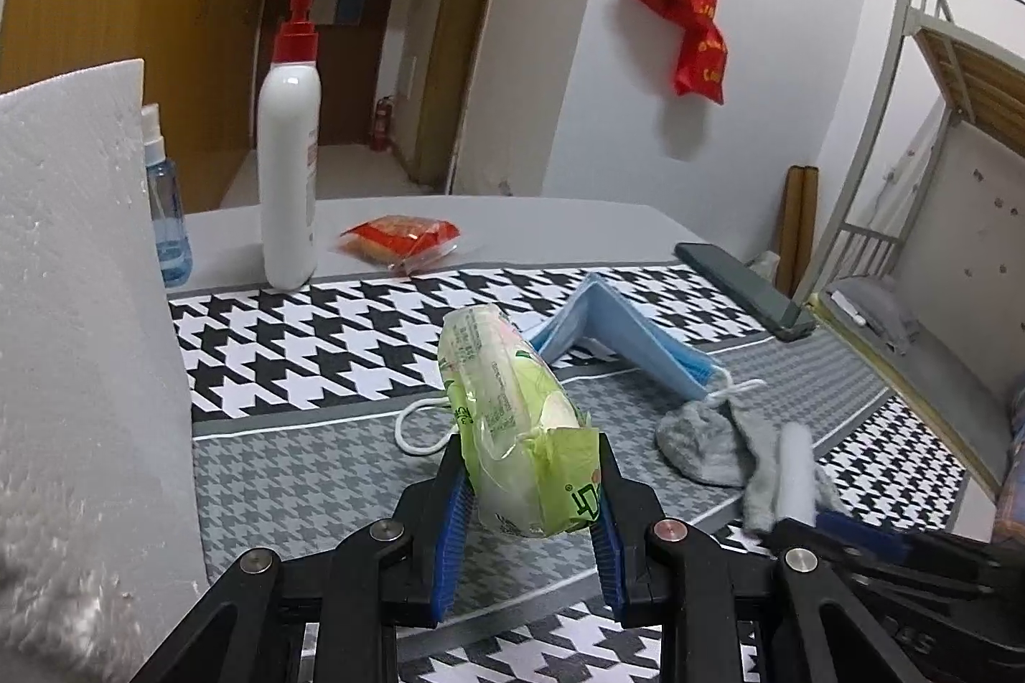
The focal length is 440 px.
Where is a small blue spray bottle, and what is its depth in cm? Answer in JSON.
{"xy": [167, 228], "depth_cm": 22.7}
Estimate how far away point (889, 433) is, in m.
0.273
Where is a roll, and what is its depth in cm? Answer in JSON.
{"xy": [796, 472], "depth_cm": 19.8}
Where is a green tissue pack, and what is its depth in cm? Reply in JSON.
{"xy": [515, 429], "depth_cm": 10.4}
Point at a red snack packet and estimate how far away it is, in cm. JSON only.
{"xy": [400, 239], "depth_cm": 30.9}
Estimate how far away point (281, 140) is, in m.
0.207
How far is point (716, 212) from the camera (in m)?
1.766
